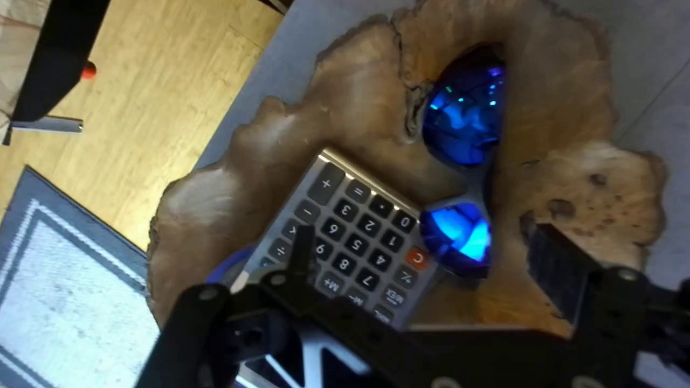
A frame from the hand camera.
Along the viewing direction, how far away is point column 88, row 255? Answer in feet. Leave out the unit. 4.3
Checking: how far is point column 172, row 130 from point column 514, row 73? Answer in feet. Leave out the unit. 3.9
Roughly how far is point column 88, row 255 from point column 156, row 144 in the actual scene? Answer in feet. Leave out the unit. 1.5
